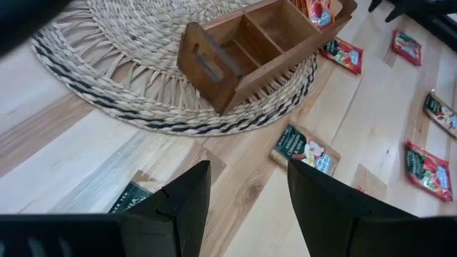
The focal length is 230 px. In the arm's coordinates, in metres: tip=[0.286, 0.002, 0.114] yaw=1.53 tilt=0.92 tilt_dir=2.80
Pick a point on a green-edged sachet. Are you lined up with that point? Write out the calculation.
Green-edged sachet: at (132, 196)
Going straight down, the gripper lands at: (194, 213)
Offset right in the image ~ -0.054 m
Offset up in the image ~ 0.011 m
Image right, in the arm's axes = (cos(yaw), sin(yaw)) = (cos(1.53), sin(1.53)) = (0.041, 0.999)
Image up, in the arm's axes = (-sin(yaw), cos(yaw)) = (-0.999, 0.041)
Move = offset right * image right + offset up * image up = -0.054 * (0.041, 0.999) + 0.011 * (-0.999, 0.041) = (-0.013, -0.053) m
New position = tip + move = (0.286, 0.002) + (-0.013, -0.053) = (0.273, -0.051) m
Distance to move = sqrt((-0.013)**2 + (-0.053)**2) = 0.055 m
Lined up (within 0.02 m)? 0.055 >= 0.02, so no
